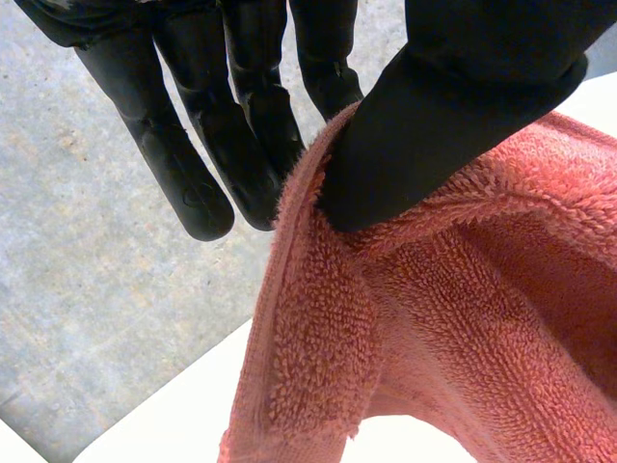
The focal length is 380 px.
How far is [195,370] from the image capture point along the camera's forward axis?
0.639 meters

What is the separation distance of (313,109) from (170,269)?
0.389 meters

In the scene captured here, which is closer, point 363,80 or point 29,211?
point 29,211

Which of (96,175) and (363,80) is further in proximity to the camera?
(363,80)

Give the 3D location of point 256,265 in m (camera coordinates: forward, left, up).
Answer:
(0.695, 0.096, -0.057)

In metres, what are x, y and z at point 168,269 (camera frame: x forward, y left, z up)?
(0.641, 0.240, -0.059)

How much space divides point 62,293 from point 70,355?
0.101 metres

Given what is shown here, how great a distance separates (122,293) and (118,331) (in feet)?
0.208

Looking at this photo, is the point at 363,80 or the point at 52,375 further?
the point at 363,80

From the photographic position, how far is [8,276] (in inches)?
22.17

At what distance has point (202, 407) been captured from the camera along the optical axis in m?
0.532

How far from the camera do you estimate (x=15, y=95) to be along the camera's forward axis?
21.56 inches

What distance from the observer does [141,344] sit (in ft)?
2.087

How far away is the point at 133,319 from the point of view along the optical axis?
629 mm

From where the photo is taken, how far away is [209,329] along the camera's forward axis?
0.674 metres

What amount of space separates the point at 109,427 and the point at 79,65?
1.920 feet

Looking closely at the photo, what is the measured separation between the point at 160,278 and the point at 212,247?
100mm

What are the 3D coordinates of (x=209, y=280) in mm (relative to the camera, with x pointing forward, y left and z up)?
(667, 176, -80)

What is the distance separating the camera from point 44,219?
1.881 ft

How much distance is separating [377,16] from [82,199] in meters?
0.635

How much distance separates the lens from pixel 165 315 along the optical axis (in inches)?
25.43
